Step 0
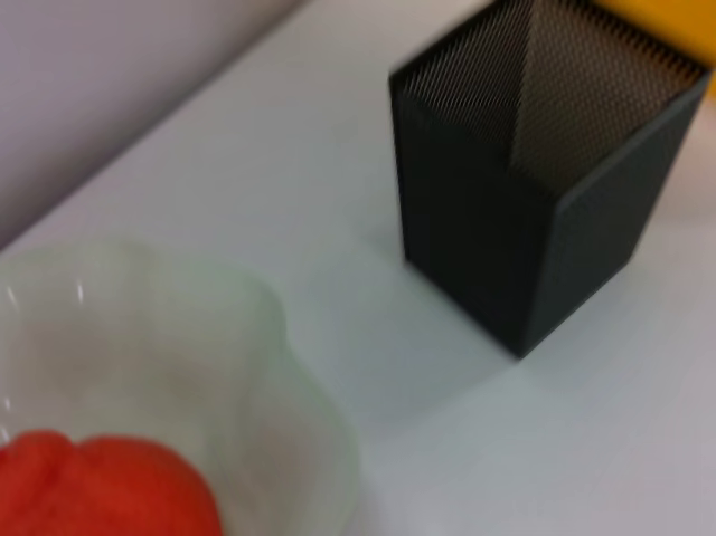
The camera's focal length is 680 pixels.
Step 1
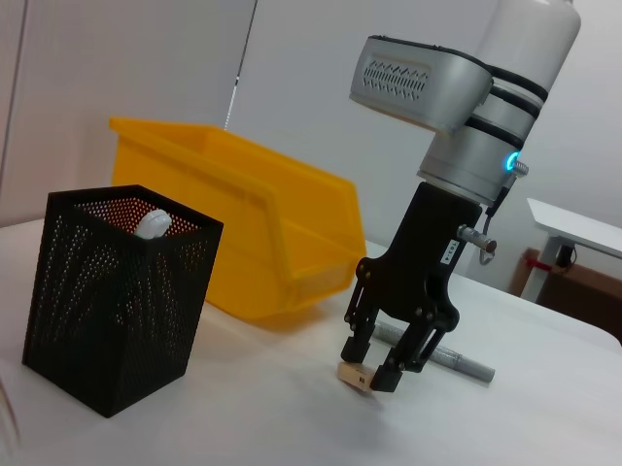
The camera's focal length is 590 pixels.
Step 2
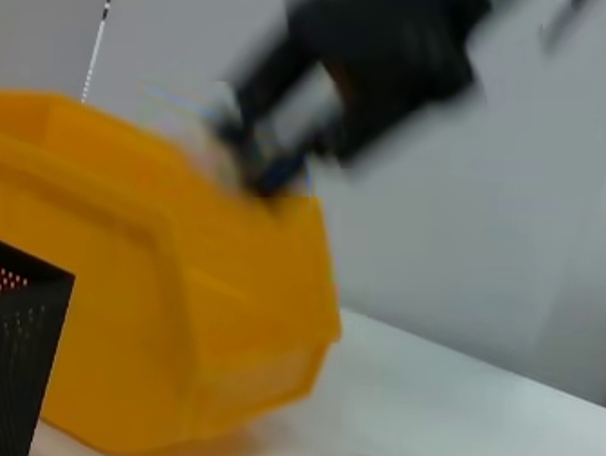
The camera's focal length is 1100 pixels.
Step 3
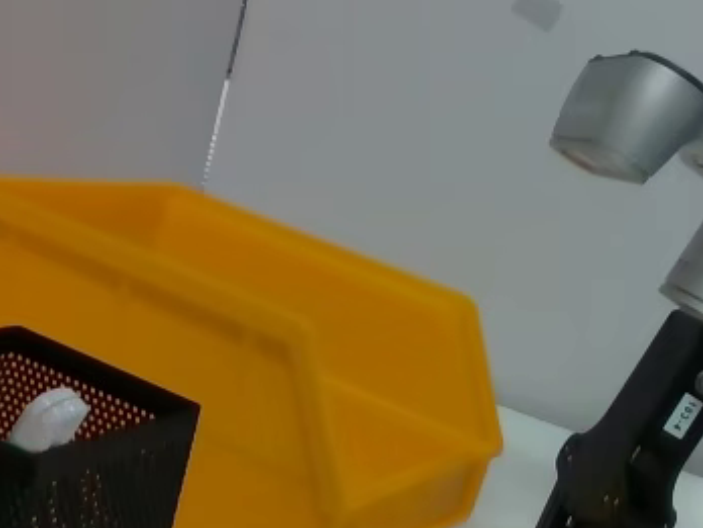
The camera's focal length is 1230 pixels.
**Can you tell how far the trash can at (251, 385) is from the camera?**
46.7cm

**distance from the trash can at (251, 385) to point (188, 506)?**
6.4cm

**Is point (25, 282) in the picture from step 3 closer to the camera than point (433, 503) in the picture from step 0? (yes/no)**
No

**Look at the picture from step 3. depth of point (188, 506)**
49.3cm

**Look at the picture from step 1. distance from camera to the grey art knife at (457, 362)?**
52.3cm

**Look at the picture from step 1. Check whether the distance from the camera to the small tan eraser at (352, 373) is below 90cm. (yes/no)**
Yes

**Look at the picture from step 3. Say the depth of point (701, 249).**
49.3cm

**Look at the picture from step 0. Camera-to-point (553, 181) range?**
31.0cm

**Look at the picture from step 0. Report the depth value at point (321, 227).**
34.2cm

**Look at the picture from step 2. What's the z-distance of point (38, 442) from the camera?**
48.4cm

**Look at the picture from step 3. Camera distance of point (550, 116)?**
83.7cm

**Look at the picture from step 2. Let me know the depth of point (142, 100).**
89.9cm

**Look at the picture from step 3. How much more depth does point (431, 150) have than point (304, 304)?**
26.3cm

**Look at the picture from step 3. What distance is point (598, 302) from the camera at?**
84.1cm

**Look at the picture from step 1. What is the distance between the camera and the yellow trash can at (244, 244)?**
47.4cm

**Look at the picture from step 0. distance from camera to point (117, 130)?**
39.5cm

